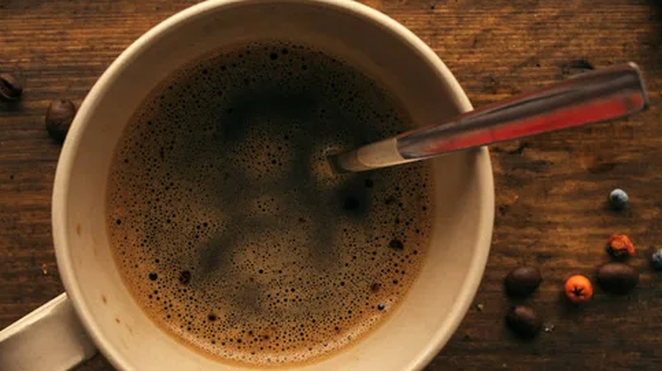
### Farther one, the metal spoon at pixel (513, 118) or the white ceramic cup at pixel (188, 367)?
The white ceramic cup

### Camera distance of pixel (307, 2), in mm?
~274 millimeters

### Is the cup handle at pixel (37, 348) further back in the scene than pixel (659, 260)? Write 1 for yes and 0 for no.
0

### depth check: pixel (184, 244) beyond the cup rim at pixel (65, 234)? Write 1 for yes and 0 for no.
1

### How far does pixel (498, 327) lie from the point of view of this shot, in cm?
~33.1 centimeters

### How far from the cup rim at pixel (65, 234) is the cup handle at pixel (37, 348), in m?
~0.025 meters

